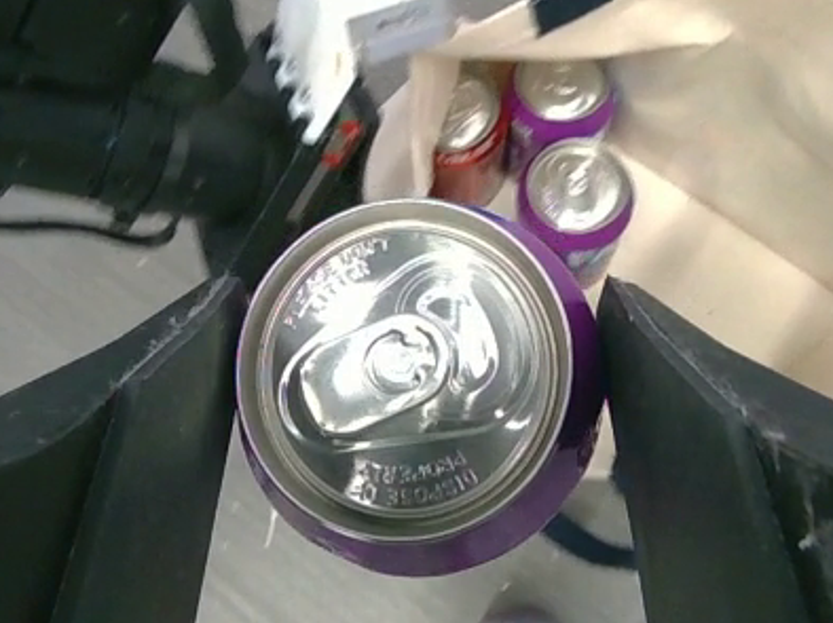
Q: From this vantage point, how far off is the purple can at 402,410? Measure in cm. Roughly is fine.
A: approximately 13 cm
Q: Check whether the width of the purple can at 402,410 is under 2.4 cm. (Y/N)
A: N
Q: From the camera, how far is the red can at 466,115? Measure in cm. Roughly is fine.
A: approximately 45 cm
